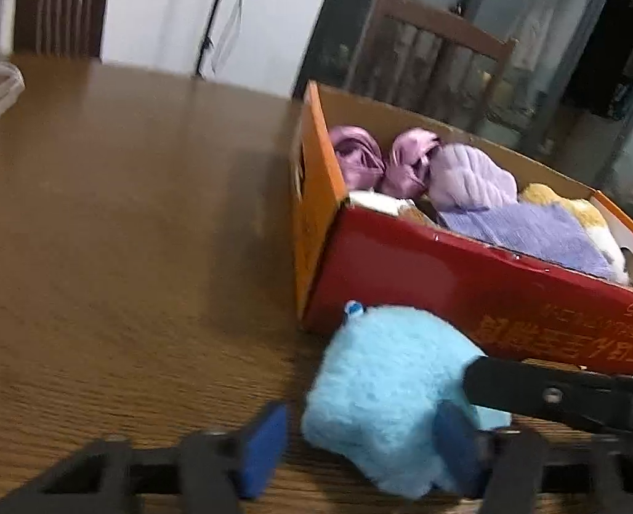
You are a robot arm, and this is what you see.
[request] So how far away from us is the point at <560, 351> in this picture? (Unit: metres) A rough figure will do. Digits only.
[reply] 0.24
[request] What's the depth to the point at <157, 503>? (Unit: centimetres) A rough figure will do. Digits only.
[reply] 12
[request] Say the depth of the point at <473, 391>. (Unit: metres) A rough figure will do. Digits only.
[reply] 0.14
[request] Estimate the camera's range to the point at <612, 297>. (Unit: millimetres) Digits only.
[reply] 213
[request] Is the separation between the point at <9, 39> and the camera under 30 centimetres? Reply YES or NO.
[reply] NO
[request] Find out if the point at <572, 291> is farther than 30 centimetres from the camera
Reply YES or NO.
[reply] NO
